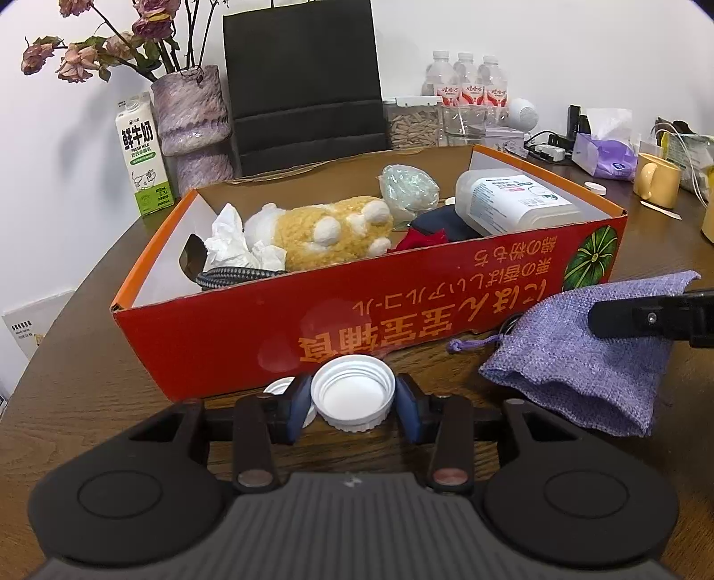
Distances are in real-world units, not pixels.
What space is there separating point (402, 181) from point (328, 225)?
0.12 m

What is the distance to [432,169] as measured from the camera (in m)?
0.36

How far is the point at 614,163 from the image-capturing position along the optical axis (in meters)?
0.48

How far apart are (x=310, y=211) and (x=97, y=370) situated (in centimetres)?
21.3

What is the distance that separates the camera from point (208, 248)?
0.683 ft

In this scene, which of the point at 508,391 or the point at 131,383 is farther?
the point at 131,383

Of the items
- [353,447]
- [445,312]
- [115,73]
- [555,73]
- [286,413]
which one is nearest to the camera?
[286,413]

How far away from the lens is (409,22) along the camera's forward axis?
50.1 cm

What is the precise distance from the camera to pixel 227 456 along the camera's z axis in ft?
0.47

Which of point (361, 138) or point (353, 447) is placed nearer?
point (353, 447)

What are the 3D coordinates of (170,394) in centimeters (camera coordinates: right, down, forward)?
(-10.6, 5.6, 16.6)

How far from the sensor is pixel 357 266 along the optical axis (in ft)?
0.47

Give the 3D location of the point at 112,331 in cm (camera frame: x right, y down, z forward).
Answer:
(-21.8, 2.9, 24.2)

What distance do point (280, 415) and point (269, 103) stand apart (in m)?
0.53

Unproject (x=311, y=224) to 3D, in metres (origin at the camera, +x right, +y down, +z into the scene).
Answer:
(-0.029, -0.051, 0.221)

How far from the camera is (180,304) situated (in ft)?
0.43

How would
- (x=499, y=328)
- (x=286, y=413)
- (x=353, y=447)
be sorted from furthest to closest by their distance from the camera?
(x=499, y=328)
(x=353, y=447)
(x=286, y=413)

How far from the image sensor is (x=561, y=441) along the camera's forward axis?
6.4cm

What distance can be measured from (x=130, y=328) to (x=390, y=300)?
0.13 meters

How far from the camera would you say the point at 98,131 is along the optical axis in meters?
0.49

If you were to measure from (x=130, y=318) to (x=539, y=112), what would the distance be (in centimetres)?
90.7

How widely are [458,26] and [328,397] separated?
764 millimetres

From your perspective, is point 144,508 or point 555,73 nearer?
point 144,508
